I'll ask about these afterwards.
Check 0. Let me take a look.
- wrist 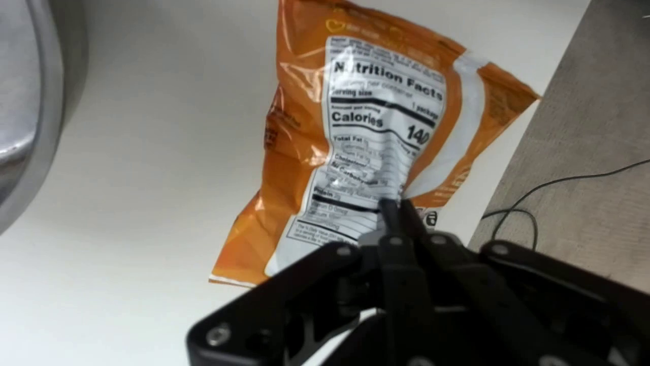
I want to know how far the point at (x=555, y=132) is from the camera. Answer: around 125.2 centimeters
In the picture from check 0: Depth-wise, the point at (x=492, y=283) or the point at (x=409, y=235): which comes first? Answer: the point at (x=492, y=283)
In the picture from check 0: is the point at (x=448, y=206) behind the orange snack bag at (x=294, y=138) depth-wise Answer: yes
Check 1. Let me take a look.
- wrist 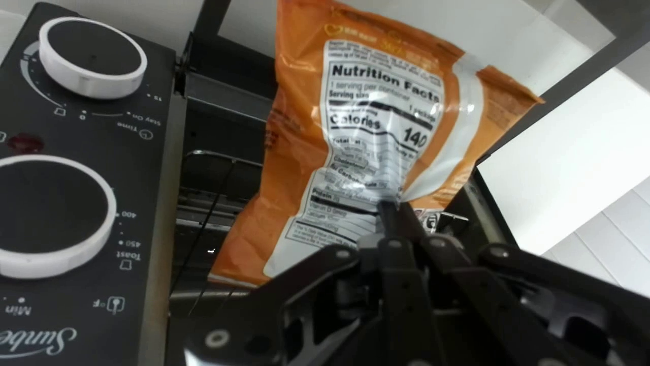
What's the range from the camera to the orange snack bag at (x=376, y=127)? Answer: around 14.8 centimeters
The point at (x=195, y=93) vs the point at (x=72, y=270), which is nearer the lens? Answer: the point at (x=72, y=270)
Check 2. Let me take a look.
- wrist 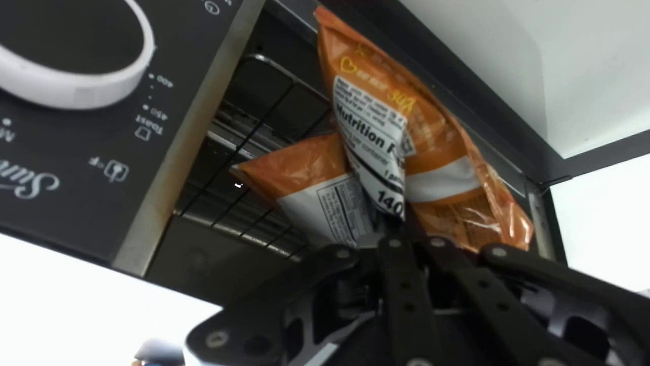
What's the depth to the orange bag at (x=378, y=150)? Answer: around 14.5 centimeters
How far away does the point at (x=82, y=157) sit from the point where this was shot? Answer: around 10.1 centimeters
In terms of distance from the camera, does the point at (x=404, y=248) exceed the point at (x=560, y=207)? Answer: no
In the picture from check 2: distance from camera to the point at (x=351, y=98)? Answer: around 14.6 centimeters
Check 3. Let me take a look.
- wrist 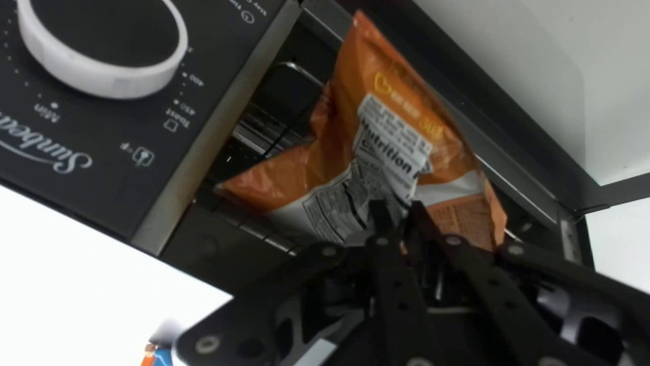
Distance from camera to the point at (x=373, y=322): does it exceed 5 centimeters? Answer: yes
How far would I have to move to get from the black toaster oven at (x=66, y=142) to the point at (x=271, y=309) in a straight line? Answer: around 7.3 centimeters
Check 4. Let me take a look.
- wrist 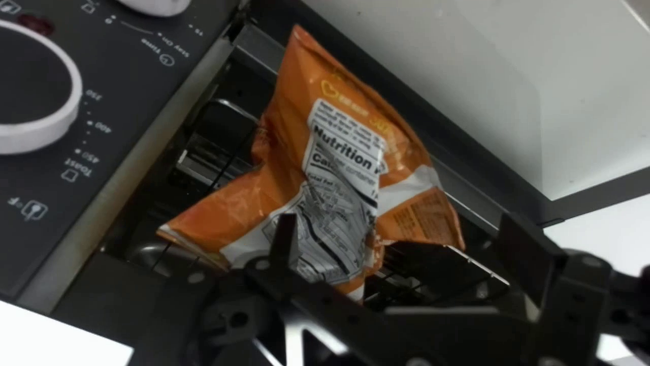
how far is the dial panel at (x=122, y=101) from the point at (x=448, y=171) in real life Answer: around 21.5 centimeters
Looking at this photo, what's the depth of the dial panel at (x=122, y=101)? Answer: around 14.7 centimeters
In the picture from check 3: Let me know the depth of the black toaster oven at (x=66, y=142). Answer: around 10.3 centimeters
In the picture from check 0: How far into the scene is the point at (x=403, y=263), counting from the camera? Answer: around 10.9 centimeters
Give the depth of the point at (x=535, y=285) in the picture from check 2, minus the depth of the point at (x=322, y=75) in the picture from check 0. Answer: -3.7 centimeters
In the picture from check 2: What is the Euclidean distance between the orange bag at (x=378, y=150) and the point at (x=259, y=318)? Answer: around 8.0 centimeters
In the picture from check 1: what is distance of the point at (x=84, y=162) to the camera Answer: around 15.7 centimeters
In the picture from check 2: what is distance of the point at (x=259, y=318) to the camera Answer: around 9.1 centimeters
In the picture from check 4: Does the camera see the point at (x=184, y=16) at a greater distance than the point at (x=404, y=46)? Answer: no
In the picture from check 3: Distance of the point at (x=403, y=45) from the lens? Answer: around 23.0 centimeters
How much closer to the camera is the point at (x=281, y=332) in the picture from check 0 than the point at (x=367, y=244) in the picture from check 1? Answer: 5.2 centimeters
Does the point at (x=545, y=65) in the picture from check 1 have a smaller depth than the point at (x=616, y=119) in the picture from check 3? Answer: no
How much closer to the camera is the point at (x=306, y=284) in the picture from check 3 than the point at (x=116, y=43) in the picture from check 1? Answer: 7.7 centimeters
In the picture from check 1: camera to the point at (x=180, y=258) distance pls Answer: around 31.3 centimeters
